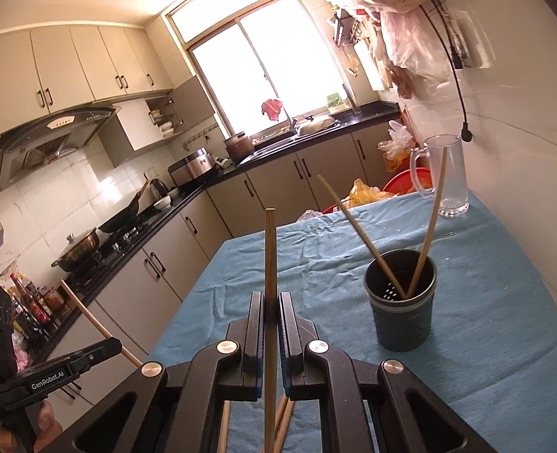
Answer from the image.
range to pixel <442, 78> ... 43.3 centimeters
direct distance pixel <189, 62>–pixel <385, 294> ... 238.6 centimeters
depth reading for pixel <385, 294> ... 25.7 centimeters
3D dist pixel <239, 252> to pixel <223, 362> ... 58.3 centimeters
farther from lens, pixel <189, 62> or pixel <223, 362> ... pixel <189, 62>
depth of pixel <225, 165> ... 198.4 centimeters
